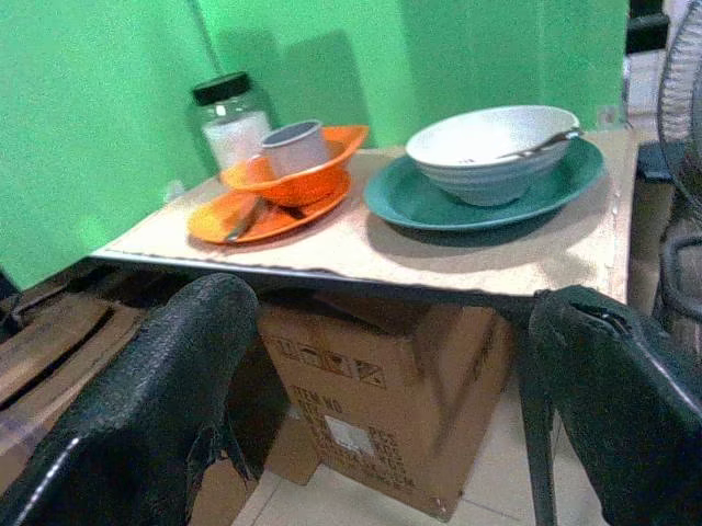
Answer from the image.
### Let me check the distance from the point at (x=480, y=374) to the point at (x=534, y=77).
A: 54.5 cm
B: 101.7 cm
A

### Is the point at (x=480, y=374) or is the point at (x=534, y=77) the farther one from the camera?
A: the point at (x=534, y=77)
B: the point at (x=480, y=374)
B

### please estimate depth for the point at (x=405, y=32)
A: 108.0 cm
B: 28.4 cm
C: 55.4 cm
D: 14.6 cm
C

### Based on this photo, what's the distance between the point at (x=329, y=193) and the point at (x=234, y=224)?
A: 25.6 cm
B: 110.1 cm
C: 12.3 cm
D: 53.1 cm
C

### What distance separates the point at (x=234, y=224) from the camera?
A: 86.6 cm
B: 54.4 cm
B

